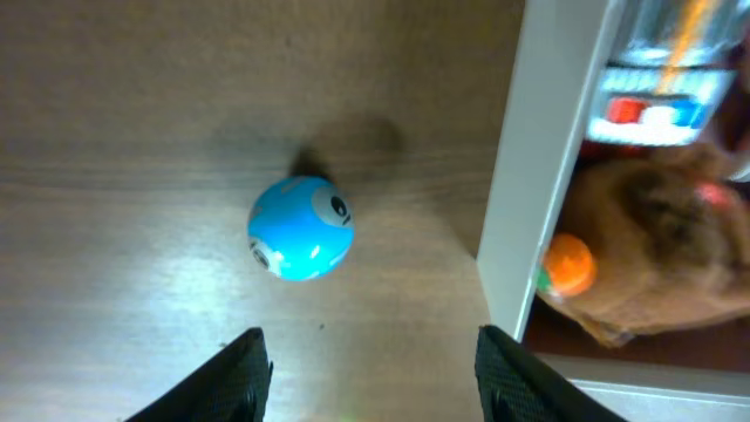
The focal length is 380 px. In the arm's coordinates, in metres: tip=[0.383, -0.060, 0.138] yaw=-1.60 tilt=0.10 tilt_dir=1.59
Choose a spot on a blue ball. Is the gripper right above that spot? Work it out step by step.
Blue ball: at (300, 224)
Spot straight below the gripper: (399, 158)
Error right in the picture ≈ -0.047 m
Error up in the picture ≈ -0.019 m
Picture right, in the arm's axes = (cos(yaw), sin(yaw)) = (cos(-1.60), sin(-1.60)) = (-0.029, -1.000)
Picture up, in the arm's axes = (-sin(yaw), cos(yaw)) = (1.000, -0.029)
Move = error right × picture right + error up × picture up = -0.047 × (-0.029, -1.000) + (-0.019) × (1.000, -0.029) = (-0.018, 0.048) m
Target = tip + move = (0.383, -0.060) + (-0.018, 0.048) = (0.365, -0.012) m
Distance to move = √((-0.018)² + 0.048²) = 0.051 m
Lined up (within 0.02 m)? 0.051 ≥ 0.02, so no
